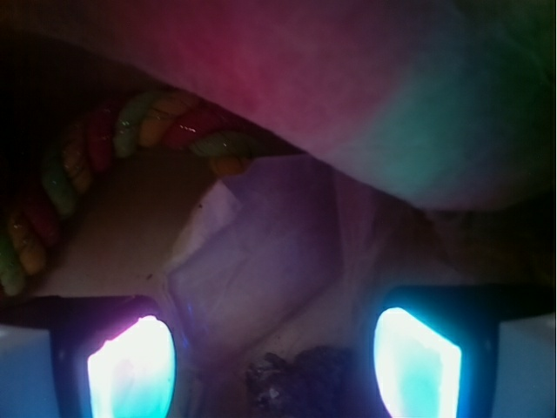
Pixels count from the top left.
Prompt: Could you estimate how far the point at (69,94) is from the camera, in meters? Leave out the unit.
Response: 0.093

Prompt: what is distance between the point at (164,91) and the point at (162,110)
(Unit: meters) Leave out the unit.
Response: 0.007

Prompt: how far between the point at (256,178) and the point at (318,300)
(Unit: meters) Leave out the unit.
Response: 0.048

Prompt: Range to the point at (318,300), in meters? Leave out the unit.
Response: 0.102

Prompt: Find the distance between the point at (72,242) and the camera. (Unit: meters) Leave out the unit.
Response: 0.101

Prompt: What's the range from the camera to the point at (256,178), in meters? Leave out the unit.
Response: 0.098

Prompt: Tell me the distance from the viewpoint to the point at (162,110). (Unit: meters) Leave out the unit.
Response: 0.090

